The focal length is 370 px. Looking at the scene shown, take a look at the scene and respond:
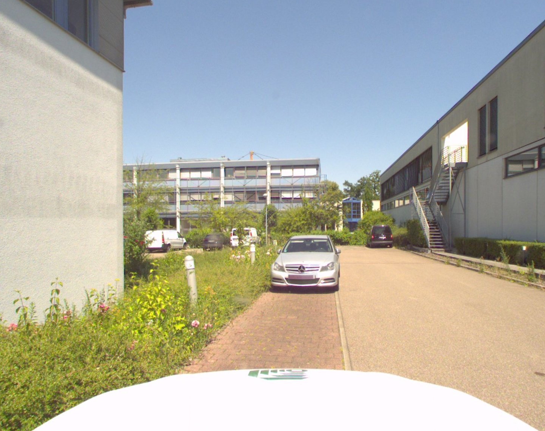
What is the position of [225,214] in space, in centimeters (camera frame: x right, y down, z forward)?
(-503, -3, 3918)

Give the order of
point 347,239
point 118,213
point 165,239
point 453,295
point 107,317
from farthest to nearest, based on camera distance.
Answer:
1. point 347,239
2. point 165,239
3. point 118,213
4. point 453,295
5. point 107,317

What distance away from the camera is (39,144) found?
26.4 ft

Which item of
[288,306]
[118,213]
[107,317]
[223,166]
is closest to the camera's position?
[107,317]

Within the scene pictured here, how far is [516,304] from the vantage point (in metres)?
7.50

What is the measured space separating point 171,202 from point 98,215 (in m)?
38.6

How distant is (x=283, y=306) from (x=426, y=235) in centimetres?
1749

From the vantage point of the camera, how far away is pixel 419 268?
14.9m

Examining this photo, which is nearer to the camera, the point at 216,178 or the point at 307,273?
the point at 307,273

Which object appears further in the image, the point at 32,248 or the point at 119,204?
the point at 119,204

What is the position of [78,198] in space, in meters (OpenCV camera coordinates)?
(-4.83, -0.40, 9.12)

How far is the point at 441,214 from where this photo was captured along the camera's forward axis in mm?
22921

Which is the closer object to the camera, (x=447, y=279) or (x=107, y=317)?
(x=107, y=317)

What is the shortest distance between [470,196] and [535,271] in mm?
11795

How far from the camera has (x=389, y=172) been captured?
49.1 meters

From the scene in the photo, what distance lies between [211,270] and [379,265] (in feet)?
29.4

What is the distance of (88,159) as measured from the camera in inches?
374

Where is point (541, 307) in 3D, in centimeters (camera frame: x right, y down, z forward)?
(535, 181, 719)

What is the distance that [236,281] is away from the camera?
782 cm

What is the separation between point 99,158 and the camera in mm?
9976

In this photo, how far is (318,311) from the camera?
22.9 ft

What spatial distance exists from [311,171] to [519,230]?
102 feet

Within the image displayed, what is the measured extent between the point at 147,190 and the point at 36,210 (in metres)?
32.7
